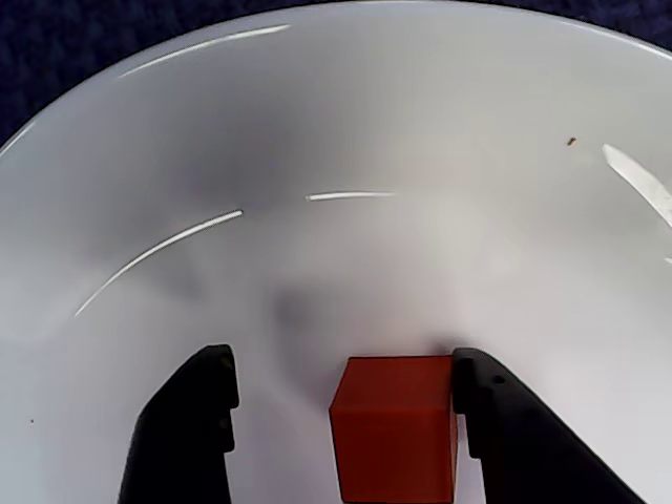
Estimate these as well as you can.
Depth check: is point x=655, y=155 in front of point x=366, y=232 from the camera's point of view?
Answer:
Yes
Tell me how far into the scene point x=358, y=458 sits, measured from the camera. Use m. Just the number.
Answer:
0.093
Point x=505, y=185 is how far from the camera, in m? Just the number.
Answer:
0.090
Is the camera more than 0.05 m away from point x=349, y=475?
Answer:
Yes
Out of point x=277, y=340 and point x=532, y=181, which is closer in?
Answer:
point x=532, y=181
